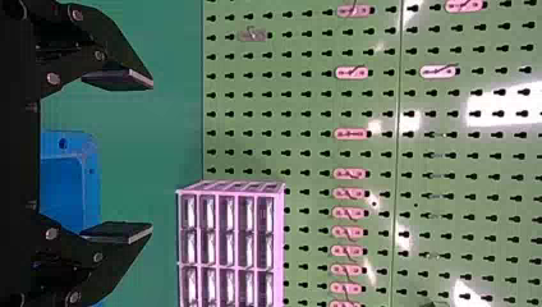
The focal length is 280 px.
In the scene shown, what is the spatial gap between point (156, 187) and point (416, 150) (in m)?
0.663

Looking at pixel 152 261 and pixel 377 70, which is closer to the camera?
pixel 377 70

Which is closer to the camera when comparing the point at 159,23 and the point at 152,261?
the point at 159,23

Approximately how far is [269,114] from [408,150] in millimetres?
359

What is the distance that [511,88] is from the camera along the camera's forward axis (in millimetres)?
631

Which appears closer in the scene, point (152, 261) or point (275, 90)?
point (275, 90)

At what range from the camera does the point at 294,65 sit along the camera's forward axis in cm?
69.2

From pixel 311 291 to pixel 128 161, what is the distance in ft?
1.947

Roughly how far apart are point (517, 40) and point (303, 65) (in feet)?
1.590

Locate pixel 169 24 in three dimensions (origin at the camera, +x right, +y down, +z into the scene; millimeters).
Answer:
(-261, -337, 709)

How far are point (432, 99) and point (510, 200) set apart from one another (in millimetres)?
300

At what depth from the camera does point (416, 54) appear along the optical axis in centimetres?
65.2

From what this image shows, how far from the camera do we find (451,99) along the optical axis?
64.8 centimetres

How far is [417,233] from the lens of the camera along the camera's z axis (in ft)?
2.227

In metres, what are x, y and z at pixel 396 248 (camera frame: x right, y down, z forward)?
(0.317, 0.234, 0.688)

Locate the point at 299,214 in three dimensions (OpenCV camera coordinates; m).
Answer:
(0.076, 0.152, 0.714)

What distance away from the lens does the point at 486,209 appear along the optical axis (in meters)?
0.655

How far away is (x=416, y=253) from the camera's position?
0.682 meters

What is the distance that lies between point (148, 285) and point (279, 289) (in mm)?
369

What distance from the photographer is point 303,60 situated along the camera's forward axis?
2.258ft

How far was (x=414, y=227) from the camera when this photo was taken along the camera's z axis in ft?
2.227
